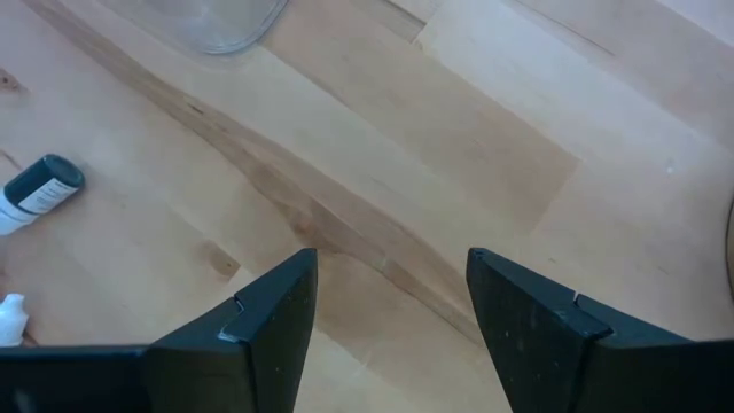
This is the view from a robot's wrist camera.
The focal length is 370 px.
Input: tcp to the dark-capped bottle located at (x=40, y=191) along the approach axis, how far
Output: approx. 6 centimeters
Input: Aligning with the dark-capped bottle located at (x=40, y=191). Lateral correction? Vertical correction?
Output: left by 15 centimeters; up by 0 centimeters
